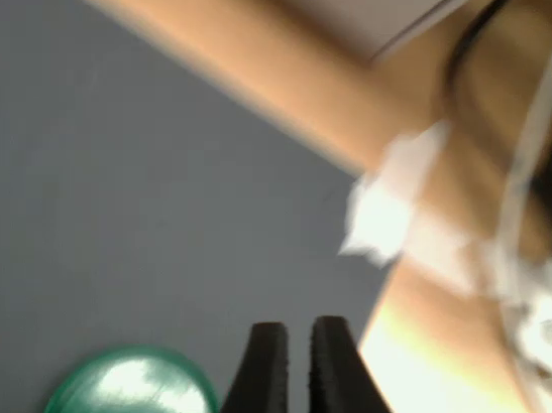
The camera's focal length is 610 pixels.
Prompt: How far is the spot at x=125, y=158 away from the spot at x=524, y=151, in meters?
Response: 0.252m.

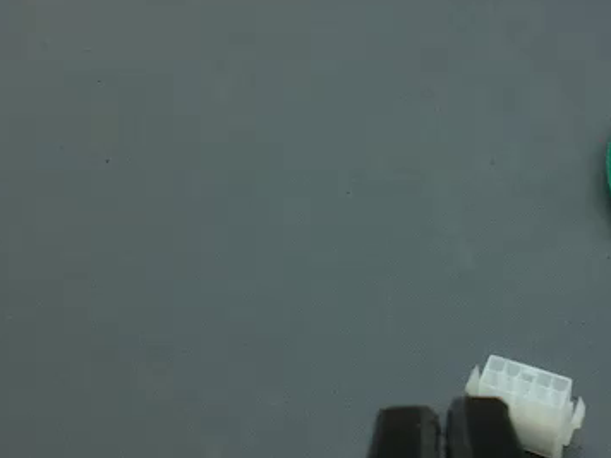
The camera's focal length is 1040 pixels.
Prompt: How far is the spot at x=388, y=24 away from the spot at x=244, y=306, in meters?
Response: 0.139m.

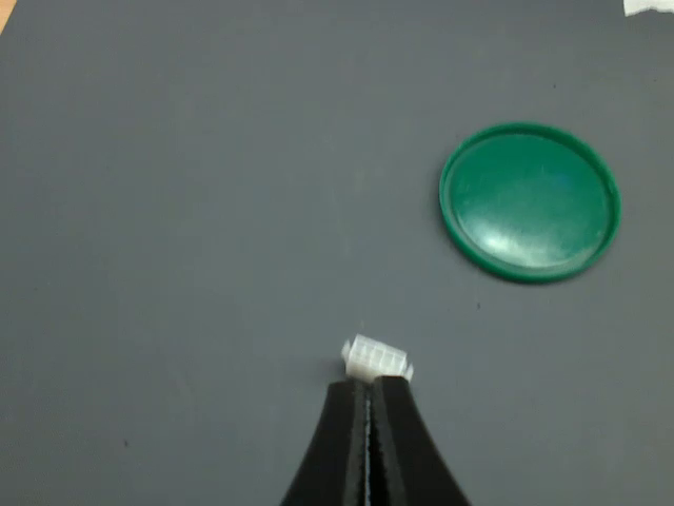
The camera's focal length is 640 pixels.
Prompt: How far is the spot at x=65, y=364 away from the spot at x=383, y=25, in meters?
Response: 0.252m.

